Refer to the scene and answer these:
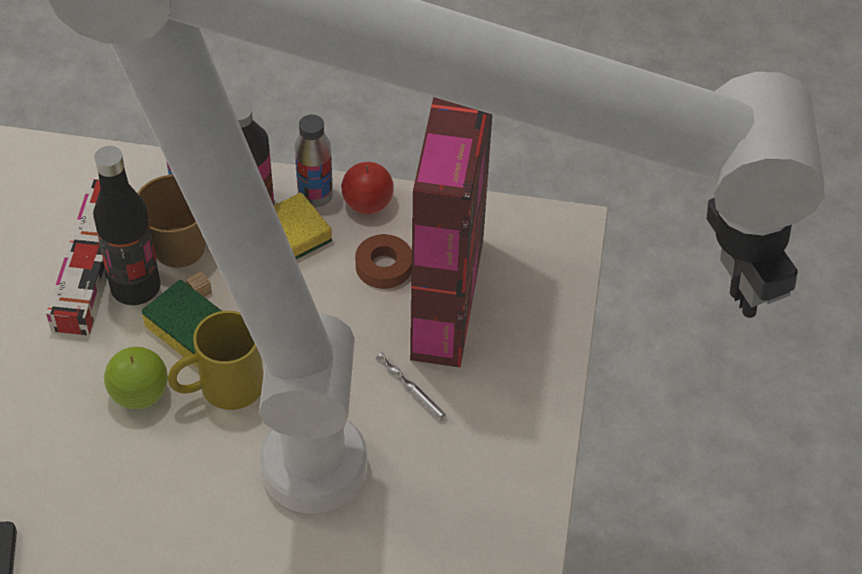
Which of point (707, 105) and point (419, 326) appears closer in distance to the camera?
point (707, 105)

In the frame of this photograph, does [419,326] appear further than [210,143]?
Yes

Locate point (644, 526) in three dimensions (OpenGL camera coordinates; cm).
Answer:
(34.1, -38.4, -255.7)

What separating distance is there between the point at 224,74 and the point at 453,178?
5.288ft

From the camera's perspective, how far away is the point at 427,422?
1808 millimetres

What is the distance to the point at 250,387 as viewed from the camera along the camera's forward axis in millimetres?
1795

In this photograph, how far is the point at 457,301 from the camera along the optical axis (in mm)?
1755

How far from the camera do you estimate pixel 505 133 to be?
10.078 ft

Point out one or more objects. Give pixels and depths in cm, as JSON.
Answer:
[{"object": "bottle", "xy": [124, 232], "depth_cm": 179.4}]

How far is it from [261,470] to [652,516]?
39.65 inches

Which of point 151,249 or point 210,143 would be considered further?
point 151,249

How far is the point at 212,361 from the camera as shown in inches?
68.59

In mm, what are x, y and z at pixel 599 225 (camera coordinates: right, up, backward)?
(209, 76, -1990)

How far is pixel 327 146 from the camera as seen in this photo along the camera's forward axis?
6.336 ft

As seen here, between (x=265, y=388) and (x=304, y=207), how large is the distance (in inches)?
16.90

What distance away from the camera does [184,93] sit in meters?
1.261

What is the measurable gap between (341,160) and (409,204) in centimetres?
103.5

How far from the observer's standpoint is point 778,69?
10.471 ft
